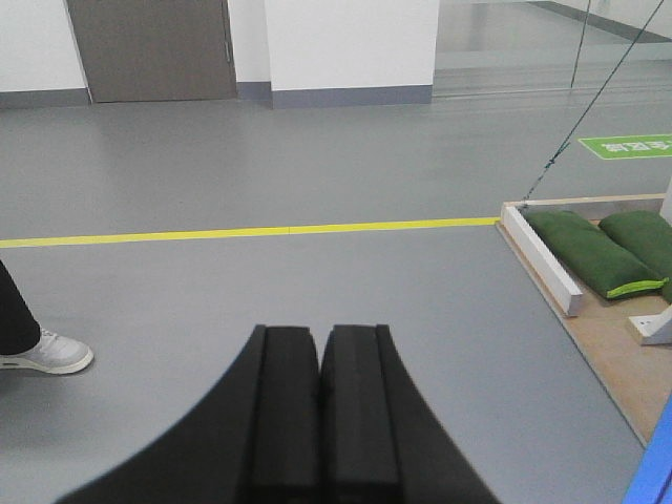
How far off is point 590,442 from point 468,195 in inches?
44.36

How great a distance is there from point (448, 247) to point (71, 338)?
1.178 metres

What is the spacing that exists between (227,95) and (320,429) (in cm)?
335.9

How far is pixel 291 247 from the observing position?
5.879 feet

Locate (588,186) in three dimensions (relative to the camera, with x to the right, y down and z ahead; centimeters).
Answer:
(107.6, -17.4, 214.0)

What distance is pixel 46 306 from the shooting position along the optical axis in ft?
5.135

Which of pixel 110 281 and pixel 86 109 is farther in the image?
pixel 86 109

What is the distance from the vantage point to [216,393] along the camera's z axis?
0.104m

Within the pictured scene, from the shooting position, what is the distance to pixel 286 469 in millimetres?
86

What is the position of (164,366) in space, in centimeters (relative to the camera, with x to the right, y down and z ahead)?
(-40.5, 35.0, 133.1)

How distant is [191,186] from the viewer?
2241 mm

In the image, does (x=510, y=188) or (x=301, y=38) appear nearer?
(x=510, y=188)

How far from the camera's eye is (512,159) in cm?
235.7

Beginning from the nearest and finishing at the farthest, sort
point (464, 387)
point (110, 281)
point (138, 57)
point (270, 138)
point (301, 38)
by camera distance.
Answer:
point (464, 387), point (110, 281), point (270, 138), point (301, 38), point (138, 57)

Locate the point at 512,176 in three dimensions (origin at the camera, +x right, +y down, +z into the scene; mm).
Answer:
(791, -219, 2196)

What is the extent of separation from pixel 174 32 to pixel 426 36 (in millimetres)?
1463

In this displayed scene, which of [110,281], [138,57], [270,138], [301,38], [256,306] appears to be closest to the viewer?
[256,306]

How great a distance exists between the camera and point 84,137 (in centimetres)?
280.2

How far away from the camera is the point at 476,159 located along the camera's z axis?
7.781 ft

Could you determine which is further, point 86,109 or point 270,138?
point 86,109

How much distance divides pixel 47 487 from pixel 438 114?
8.087ft

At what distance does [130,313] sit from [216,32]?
6.922 ft

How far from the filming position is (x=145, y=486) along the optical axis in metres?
0.074
